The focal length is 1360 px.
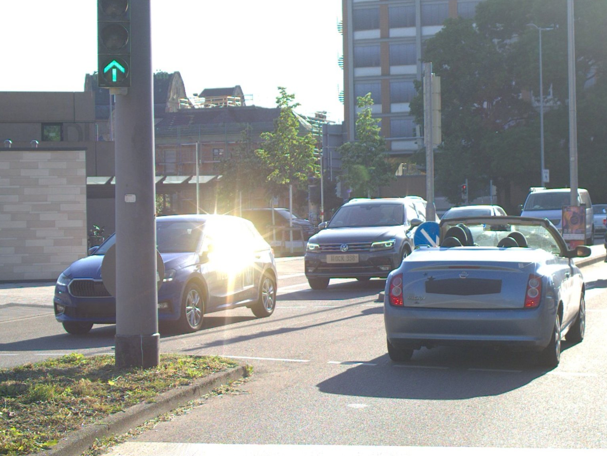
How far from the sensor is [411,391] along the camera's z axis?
37.1ft

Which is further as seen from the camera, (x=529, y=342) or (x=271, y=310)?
(x=271, y=310)

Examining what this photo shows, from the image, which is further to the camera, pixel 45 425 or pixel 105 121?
pixel 105 121

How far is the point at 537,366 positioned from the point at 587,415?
2.95 m

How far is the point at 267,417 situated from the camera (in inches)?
388

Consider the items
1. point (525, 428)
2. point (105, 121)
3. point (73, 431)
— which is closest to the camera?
point (73, 431)

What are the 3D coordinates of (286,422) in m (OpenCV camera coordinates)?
(-0.12, 1.38, 9.78)

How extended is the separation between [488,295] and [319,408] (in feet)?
8.81

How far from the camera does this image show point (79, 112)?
67.0 meters

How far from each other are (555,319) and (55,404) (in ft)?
15.8

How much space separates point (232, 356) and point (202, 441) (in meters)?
4.81

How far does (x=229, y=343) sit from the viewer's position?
15096 mm

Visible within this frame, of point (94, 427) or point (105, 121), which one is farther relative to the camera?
point (105, 121)

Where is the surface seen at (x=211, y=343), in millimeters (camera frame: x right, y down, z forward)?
(-1020, 1270, 15123)

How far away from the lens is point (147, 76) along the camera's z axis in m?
11.3

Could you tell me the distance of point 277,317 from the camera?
19.1 metres

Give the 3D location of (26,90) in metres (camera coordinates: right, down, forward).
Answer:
(-13.47, -6.64, 66.40)

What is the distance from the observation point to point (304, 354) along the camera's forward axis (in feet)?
46.0

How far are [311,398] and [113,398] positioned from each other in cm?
171

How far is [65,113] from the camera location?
66.9m

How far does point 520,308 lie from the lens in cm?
1216

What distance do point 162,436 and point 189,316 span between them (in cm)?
742

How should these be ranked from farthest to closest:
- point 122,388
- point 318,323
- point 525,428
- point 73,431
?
1. point 318,323
2. point 122,388
3. point 525,428
4. point 73,431
